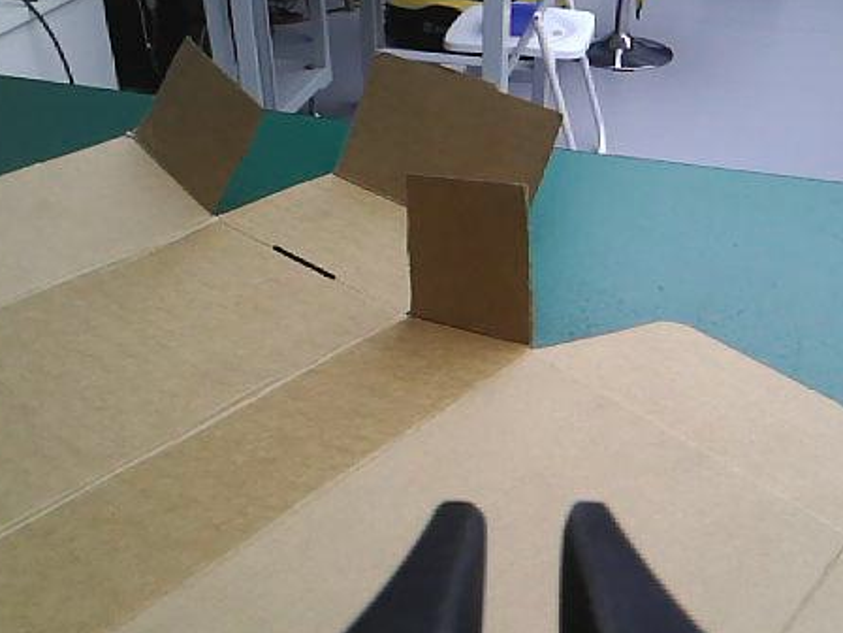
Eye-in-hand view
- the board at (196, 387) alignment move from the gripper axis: Left by 16 cm; down by 13 cm.
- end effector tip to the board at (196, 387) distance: 39 cm.
